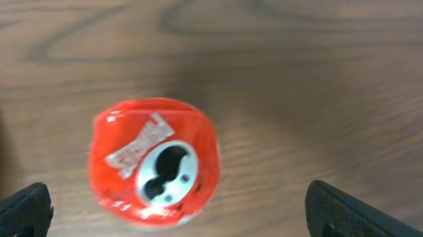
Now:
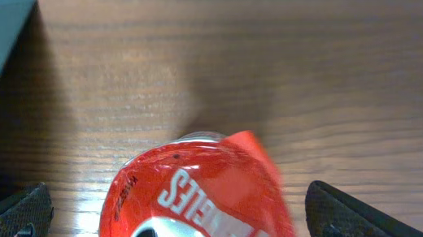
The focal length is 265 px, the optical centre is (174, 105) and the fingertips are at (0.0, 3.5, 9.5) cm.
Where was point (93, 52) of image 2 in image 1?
[36, 107]
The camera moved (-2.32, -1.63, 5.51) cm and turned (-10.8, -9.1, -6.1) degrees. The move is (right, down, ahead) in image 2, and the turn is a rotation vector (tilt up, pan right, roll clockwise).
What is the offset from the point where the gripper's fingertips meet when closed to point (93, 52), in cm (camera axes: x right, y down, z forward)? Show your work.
In image 1: (36, 107)
Lens distortion: small
Corrected for the turn = (36, 107) rotated by (10.8, 9.1, 6.1) degrees = (87, 46)
Parallax in x = 87 − 93 = -6 px, too small to triangulate
Depth ≈ 20.6 cm
Right of the camera = (x − centre x) × depth ÷ focal length = (93 − 174) × 20.6 ÷ 265 = -6.3 cm
Down from the camera = (y − centre y) × depth ÷ focal length = (52 − 105) × 20.6 ÷ 265 = -4.1 cm
Offset = (right, down, depth) − fingertips = (-6.3, -4.1, 20.6) − (0.0, 3.5, 9.5) = (-6.3, -7.6, 11.1) cm
Between the fingers? no
